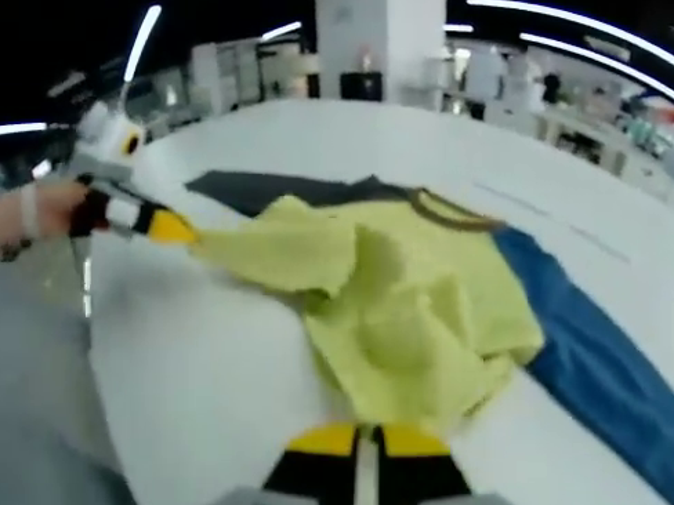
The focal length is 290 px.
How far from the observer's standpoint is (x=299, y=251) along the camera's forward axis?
257 mm

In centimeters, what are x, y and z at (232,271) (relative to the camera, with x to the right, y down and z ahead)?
(-10.1, 1.6, 26.8)

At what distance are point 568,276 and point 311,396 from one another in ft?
0.954

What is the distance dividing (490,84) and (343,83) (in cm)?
134.6

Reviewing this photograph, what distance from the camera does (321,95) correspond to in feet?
9.802

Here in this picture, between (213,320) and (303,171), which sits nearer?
(213,320)

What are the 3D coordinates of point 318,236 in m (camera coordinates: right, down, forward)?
(-0.016, -0.014, 0.255)

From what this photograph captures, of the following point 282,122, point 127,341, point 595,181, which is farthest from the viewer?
point 282,122

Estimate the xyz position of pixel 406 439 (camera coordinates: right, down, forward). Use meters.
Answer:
(0.024, 0.066, 0.085)

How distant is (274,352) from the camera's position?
20.9 cm

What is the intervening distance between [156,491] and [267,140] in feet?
2.628

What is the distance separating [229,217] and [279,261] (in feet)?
0.602

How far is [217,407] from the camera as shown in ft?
0.568

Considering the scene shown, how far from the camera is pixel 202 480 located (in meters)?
0.128

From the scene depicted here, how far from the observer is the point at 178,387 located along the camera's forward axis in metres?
0.187

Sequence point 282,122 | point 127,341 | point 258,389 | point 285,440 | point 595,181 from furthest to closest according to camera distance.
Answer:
point 282,122 → point 595,181 → point 127,341 → point 258,389 → point 285,440

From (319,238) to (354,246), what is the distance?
0.038m

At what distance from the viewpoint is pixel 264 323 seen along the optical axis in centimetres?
23.3

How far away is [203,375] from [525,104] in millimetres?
2495

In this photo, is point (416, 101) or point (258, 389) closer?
point (258, 389)

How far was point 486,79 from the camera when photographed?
181.4 cm

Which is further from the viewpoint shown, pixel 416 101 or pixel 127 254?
pixel 416 101

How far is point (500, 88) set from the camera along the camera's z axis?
1.807 m
